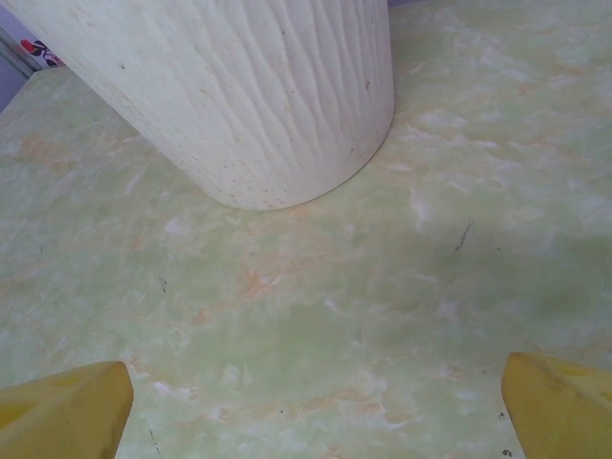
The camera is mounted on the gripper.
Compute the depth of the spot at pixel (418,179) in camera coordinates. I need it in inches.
11.8 inches
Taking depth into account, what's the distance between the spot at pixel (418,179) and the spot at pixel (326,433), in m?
0.198 meters
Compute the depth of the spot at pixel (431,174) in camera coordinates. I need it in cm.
30.0 centimeters
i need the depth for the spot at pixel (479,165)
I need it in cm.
28.9 centimeters
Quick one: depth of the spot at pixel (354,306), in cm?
26.5 centimeters
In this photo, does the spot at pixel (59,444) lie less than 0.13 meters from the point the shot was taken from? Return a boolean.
True
